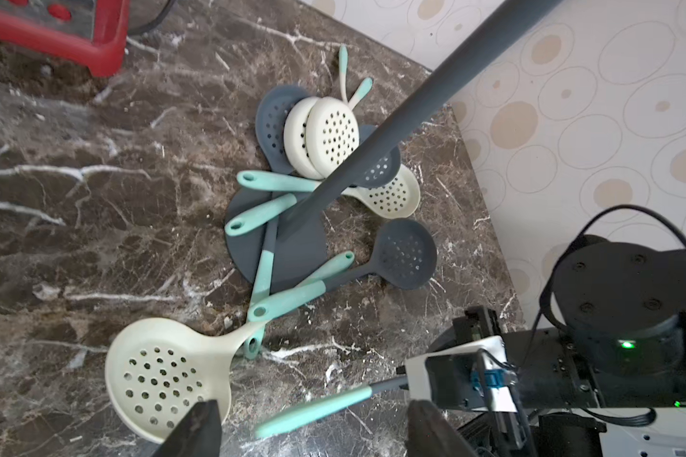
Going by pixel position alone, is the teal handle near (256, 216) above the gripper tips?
yes

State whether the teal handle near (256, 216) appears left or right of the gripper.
left

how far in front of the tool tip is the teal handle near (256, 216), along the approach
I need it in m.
0.260

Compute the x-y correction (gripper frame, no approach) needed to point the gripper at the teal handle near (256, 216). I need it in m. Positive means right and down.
(-0.061, 0.056)

